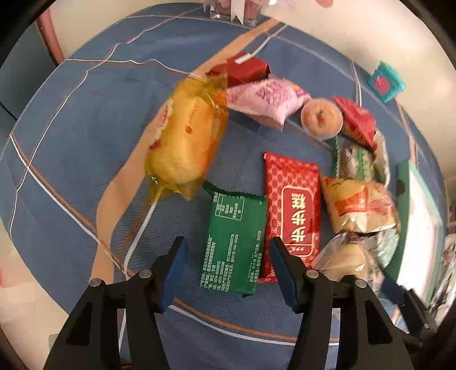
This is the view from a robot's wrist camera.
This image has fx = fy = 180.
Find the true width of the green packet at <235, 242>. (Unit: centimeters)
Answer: Somewhere near 4.9 cm.
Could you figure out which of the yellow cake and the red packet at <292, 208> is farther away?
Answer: The red packet sits farther back.
